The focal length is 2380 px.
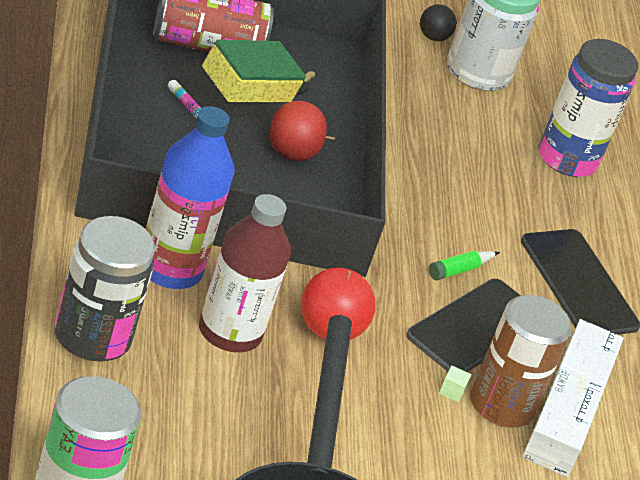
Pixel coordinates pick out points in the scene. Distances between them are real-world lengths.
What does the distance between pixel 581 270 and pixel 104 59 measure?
0.54 meters

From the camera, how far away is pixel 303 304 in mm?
2300

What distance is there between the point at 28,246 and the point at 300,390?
1071 mm

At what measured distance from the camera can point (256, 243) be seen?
7.216 feet

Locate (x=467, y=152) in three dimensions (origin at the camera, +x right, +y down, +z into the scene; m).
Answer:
(0.162, -0.096, 2.607)

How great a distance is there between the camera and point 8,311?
3.15 metres

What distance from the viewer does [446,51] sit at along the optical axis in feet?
8.99

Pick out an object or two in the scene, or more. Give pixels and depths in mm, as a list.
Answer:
- block (455, 384): 2292 mm
- can (520, 361): 2233 mm

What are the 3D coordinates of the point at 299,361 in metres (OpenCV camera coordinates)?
(-0.020, 0.117, 2.289)

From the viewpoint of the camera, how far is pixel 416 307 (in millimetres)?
2392

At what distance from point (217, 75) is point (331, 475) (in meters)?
0.56

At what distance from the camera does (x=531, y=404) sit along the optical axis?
7.461 feet

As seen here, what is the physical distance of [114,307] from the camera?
2.17 m

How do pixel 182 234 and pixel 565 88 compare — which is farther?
pixel 565 88

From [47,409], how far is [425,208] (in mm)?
540

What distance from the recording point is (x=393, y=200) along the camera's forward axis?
251.1 centimetres

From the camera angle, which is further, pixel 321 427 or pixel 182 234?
pixel 182 234

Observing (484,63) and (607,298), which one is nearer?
(607,298)
